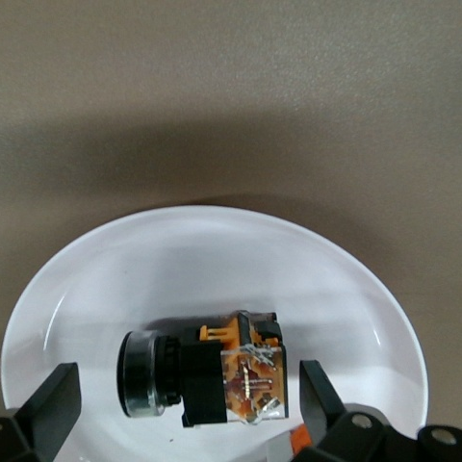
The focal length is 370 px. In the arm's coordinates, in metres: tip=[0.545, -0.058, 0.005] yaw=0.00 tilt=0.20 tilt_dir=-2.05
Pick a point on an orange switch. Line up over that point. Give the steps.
Orange switch: pixel (203, 375)
Going straight down, the gripper lands at: (189, 368)
Offset right in the picture ≈ 0.008 m
Offset up in the picture ≈ 0.010 m
Picture right, in the arm's axes = (cos(yaw), sin(yaw)) = (cos(0.00), sin(0.00)) = (1.000, 0.000)
Picture up, in the arm's axes = (-sin(yaw), cos(yaw)) = (0.000, 1.000)
Move = offset right × picture right + offset up × picture up = 0.008 × (1.000, 0.000) + 0.010 × (0.000, 1.000) = (0.008, 0.010) m
Goal = tip + move = (0.545, -0.058) + (0.008, 0.010) = (0.553, -0.048) m
Length of the move = √(0.008² + 0.010²) = 0.013 m
Lined up already (within 0.02 m)? 0.013 < 0.02, so yes
